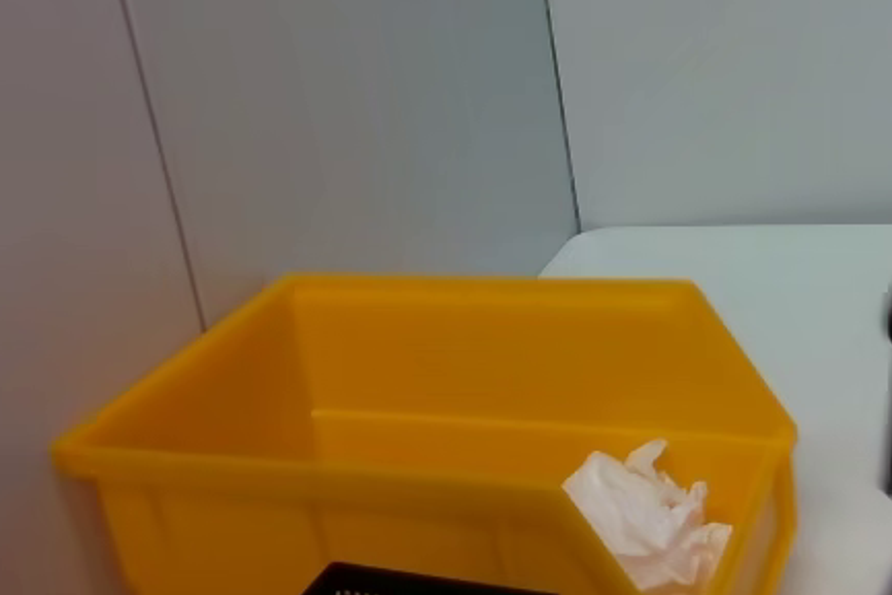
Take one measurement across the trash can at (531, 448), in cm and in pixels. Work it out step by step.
Actual size ≈ 25.4 cm
Opposite edges: (54, 448), (794, 448)
Size in the image = 794 − 54 = 740 px
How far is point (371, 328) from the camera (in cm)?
52.0
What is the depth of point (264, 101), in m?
0.535
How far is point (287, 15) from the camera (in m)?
0.552
